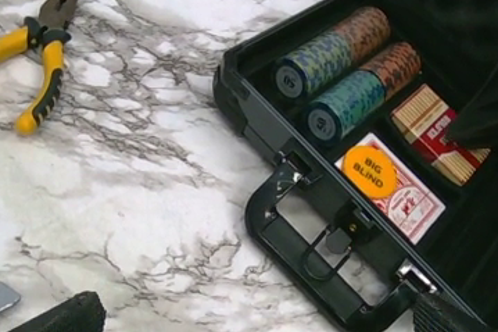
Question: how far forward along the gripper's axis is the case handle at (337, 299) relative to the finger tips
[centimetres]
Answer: approx. 13.4cm

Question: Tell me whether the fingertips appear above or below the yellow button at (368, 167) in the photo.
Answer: below

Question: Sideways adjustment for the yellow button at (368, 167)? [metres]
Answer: 0.077m right

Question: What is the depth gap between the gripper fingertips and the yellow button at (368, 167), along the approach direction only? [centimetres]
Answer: approx. 24.4cm

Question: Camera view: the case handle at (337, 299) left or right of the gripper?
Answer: right

